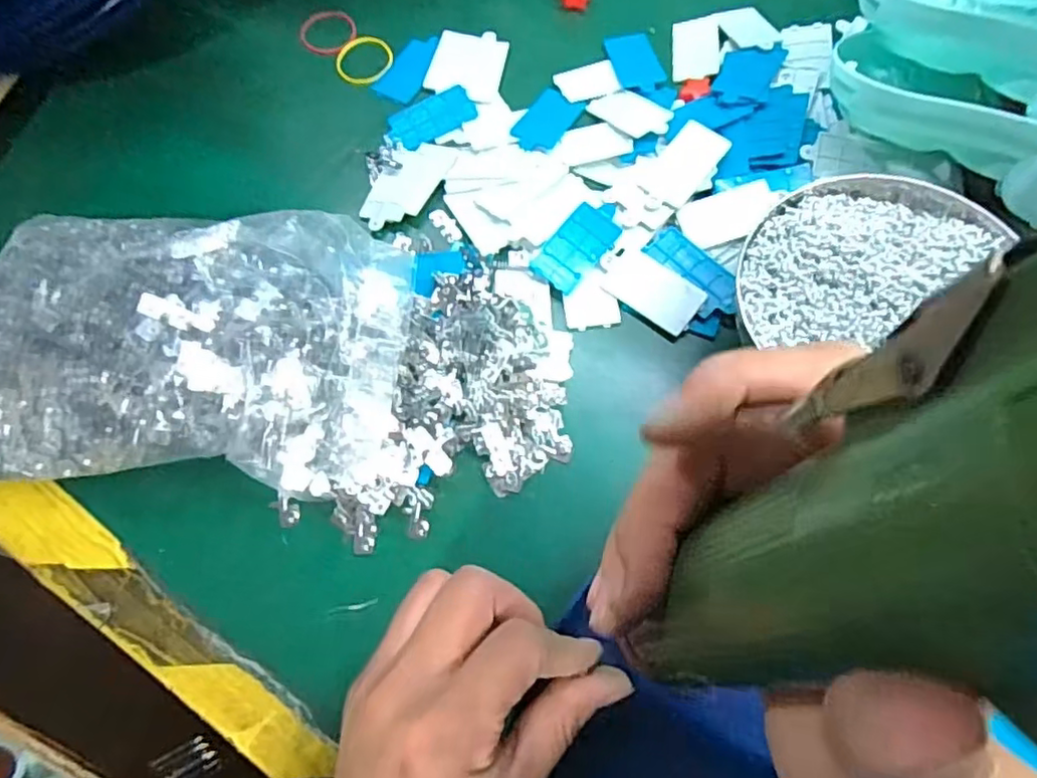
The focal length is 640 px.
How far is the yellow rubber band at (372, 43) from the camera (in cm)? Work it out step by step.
Opposite edges: (334, 60), (393, 60)
Actual span: about 4.5 cm
Span in the image = 393 - 334 = 59 px
Distance from the camera = focal length * actual span / span in the image = 640 * 4.5 / 59 = 48.8 cm
